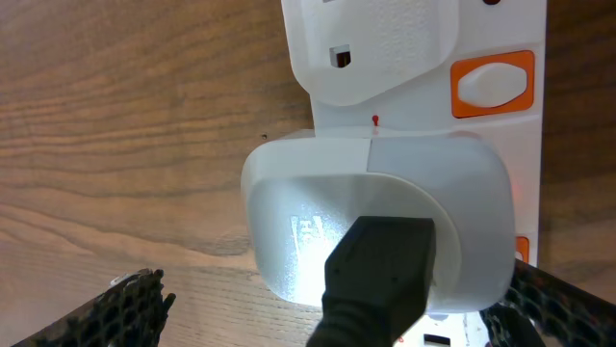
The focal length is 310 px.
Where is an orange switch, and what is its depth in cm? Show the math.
Location: (467, 67)
Endpoints: (451, 89), (533, 79)
Apparent span = sqrt((533 - 451)**2 + (89 - 79)**2) = 83 px
True span ~ 2.1 cm
Distance = focal length * true span / apparent span = 310 * 2.1 / 83 = 7.8 cm
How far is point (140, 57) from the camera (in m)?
0.160
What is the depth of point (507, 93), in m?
0.084
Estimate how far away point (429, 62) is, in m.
0.084
